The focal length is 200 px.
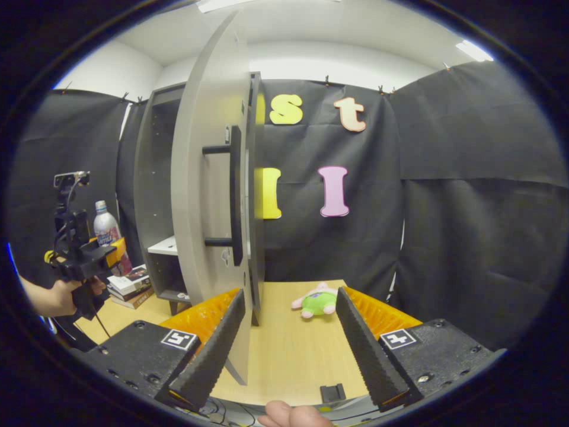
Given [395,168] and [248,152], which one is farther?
[395,168]

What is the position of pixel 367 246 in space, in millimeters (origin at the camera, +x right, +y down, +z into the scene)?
(505, 226, 1068)

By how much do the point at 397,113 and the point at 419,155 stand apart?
15.11 inches

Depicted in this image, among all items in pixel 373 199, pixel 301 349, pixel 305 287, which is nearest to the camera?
pixel 301 349

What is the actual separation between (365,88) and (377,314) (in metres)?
1.476

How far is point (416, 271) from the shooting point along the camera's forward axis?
0.873 meters

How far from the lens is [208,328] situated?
84 mm

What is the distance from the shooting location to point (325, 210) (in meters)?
1.056

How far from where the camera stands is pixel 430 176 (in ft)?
2.480

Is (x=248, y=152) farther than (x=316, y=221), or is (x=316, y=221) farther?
(x=316, y=221)

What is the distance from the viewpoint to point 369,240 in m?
1.062

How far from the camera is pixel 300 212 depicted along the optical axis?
3.476 ft

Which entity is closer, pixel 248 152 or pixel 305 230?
pixel 248 152

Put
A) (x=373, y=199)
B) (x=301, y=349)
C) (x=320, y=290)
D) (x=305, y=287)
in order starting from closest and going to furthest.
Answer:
(x=301, y=349) < (x=320, y=290) < (x=305, y=287) < (x=373, y=199)

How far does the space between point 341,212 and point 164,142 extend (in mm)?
961

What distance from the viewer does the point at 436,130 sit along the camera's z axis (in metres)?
0.646

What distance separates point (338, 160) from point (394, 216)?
0.518m

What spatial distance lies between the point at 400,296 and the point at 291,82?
1.793m

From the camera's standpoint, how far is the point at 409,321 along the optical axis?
0.075 m

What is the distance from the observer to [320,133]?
1023 millimetres

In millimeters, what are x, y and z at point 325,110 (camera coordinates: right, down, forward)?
(255, -735, 1013)

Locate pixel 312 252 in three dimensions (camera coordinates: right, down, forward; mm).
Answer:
(165, 258, 1082)

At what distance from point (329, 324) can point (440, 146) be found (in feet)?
3.459
